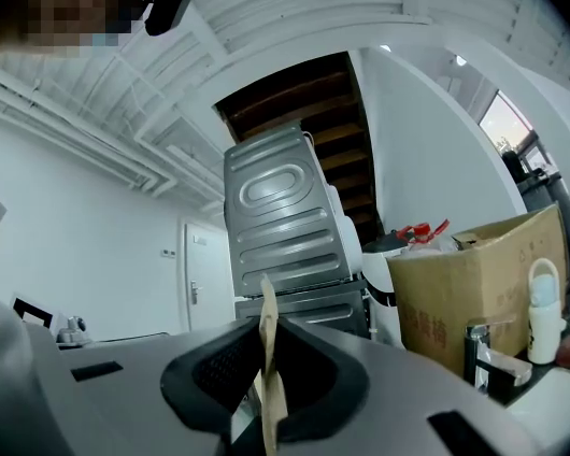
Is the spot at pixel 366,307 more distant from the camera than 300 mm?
Yes.
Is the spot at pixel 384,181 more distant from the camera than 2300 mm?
No.
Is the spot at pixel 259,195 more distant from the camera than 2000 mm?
No.
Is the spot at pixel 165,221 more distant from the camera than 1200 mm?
Yes.
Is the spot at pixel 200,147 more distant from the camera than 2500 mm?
No.
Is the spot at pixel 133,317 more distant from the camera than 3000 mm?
No.
